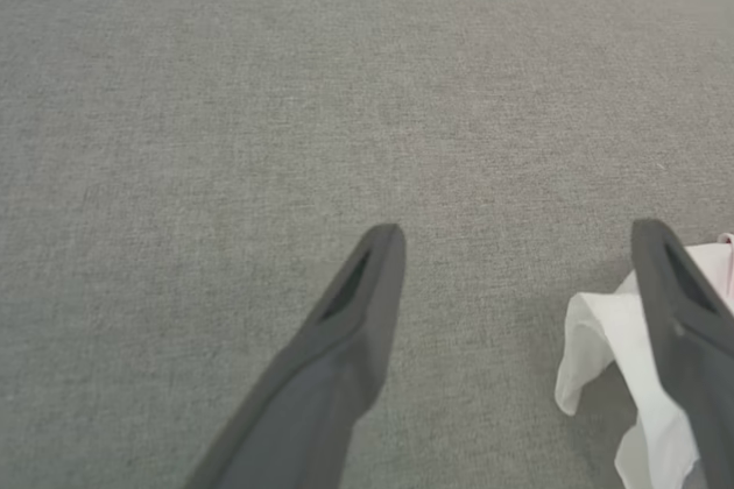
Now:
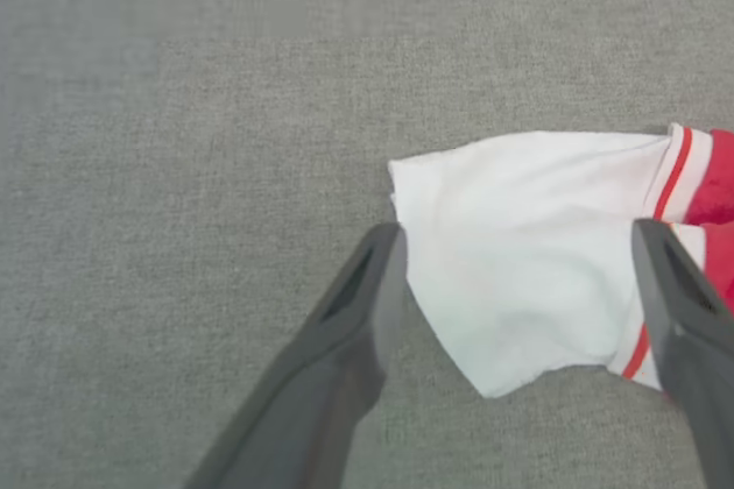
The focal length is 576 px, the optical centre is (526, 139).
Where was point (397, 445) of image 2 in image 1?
hidden
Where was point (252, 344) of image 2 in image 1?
[112, 391]
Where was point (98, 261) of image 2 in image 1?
out of view
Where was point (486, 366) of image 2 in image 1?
hidden
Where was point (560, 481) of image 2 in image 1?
out of view
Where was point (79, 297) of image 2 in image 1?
out of view
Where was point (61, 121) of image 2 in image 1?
out of view
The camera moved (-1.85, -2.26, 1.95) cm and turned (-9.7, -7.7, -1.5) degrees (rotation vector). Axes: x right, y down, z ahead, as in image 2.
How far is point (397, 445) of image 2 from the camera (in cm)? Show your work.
In image 1: hidden, so can't triangulate
Depth by eye ≈ 18.3 cm
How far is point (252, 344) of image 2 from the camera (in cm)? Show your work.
In image 1: (112, 391)
Lens distortion: too large to triangulate
Depth by eye ≈ 19.1 cm
